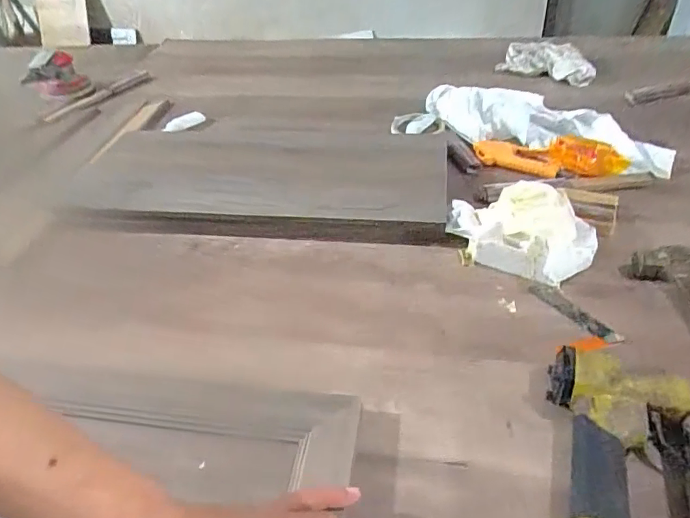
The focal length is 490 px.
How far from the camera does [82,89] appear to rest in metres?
0.99

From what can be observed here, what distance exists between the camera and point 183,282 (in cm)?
59.3

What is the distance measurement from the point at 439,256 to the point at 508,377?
0.18 m

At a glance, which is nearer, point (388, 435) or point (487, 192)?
point (388, 435)

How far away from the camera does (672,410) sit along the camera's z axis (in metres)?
0.37

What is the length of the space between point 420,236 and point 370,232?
6.2 centimetres

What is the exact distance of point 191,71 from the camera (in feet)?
3.33

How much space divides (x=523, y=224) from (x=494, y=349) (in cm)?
15.1

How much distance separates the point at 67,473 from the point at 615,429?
0.38 metres

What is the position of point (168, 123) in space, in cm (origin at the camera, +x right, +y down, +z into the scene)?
(-32.9, -25.2, 90.9)

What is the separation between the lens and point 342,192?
2.066 ft

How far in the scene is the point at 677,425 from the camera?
36.6cm

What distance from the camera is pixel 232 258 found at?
0.62m

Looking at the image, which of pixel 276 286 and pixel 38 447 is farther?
pixel 276 286

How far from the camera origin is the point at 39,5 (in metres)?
2.00

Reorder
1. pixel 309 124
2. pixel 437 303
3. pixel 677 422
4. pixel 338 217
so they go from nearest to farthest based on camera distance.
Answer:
pixel 677 422 → pixel 437 303 → pixel 338 217 → pixel 309 124

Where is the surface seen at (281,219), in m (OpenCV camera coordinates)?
(-0.081, -0.050, 0.625)

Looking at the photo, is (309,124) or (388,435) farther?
(309,124)

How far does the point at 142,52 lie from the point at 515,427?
1.09 metres

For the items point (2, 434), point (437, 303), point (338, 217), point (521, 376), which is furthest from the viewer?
point (338, 217)

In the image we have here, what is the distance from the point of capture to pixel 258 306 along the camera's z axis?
550 mm

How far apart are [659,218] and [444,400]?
14.40 inches

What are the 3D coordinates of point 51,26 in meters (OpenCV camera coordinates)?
(-1.248, -0.991, 2.076)
